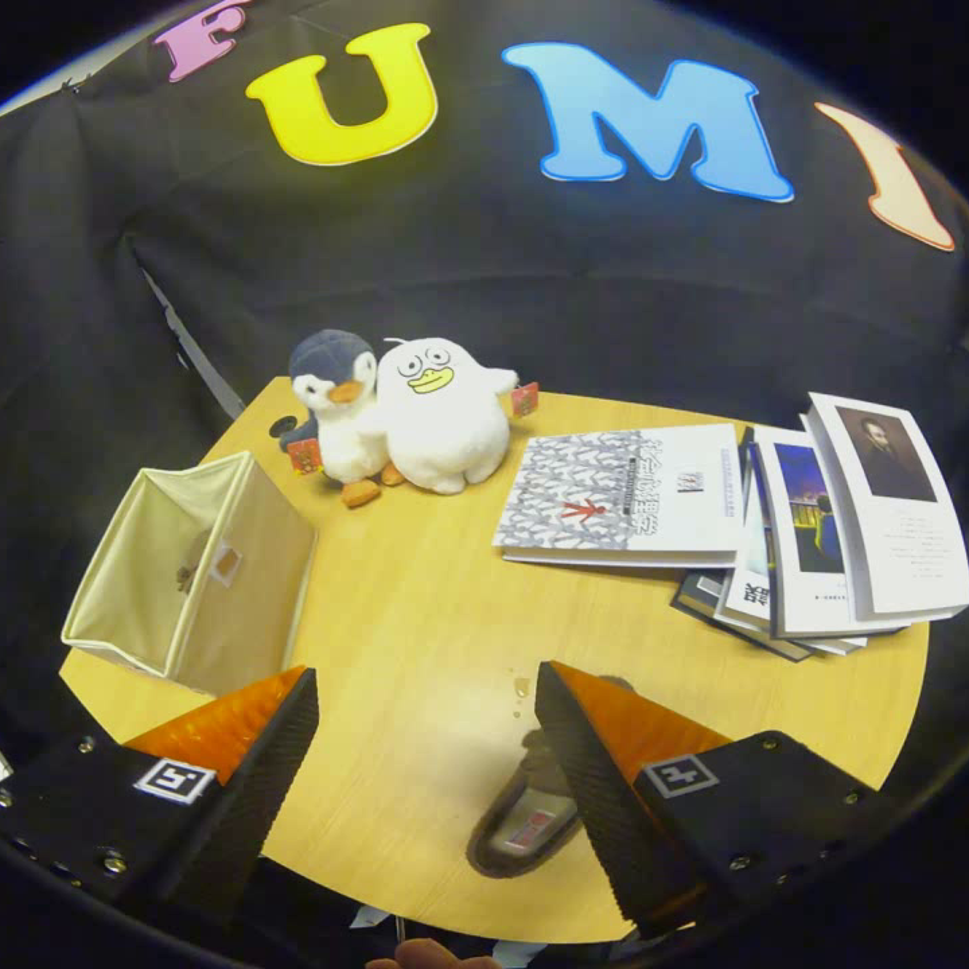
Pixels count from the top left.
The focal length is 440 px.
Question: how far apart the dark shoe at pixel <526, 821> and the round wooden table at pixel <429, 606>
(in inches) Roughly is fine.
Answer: ~11 inches.

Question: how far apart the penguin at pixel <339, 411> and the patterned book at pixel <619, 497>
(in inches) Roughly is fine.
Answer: ~13 inches.

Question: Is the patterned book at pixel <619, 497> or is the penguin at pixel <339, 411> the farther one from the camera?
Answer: The penguin.

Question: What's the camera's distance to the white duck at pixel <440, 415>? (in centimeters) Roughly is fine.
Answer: ~47 centimeters.

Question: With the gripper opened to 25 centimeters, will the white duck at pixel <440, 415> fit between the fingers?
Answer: Yes.

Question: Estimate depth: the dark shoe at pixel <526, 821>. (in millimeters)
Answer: ~266 millimeters.

